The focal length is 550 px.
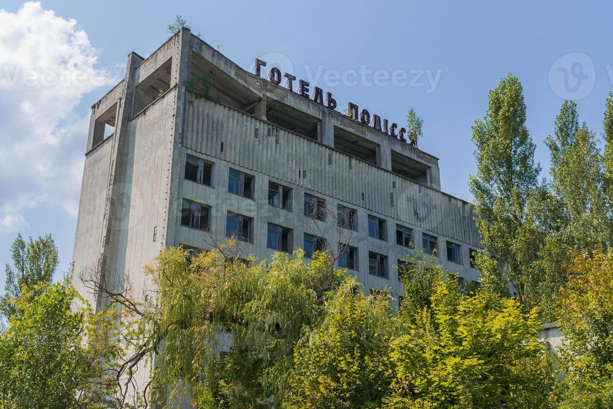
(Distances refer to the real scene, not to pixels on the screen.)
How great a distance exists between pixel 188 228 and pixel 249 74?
12.6 metres

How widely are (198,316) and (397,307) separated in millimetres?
18940

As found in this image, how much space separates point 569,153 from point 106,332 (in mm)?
25347

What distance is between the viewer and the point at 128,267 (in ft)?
99.6

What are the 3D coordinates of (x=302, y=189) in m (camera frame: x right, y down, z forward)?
(-0.27, -0.94, 34.90)

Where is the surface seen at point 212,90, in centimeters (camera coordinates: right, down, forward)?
(-630, -766, 3730)

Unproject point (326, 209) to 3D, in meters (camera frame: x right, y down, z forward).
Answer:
(1.12, 0.27, 30.63)

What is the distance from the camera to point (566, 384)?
1514 cm

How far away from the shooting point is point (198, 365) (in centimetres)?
2050

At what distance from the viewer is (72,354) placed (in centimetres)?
1992

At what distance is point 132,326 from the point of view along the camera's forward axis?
25975 millimetres

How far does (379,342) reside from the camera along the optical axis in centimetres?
1807

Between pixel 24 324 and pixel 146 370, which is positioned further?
pixel 146 370

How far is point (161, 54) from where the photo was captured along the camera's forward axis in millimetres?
33771

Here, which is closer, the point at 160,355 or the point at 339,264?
the point at 160,355

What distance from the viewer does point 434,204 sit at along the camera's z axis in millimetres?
43383

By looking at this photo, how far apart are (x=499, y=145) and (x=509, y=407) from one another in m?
20.7

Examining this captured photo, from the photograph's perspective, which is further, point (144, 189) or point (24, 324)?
point (144, 189)

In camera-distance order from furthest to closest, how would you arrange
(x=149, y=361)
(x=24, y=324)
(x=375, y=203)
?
(x=375, y=203) → (x=149, y=361) → (x=24, y=324)

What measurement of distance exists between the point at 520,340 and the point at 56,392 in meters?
15.2

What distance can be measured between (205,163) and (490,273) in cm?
1665

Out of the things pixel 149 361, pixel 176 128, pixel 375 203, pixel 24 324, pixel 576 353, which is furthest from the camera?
pixel 375 203

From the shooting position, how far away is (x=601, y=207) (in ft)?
91.1
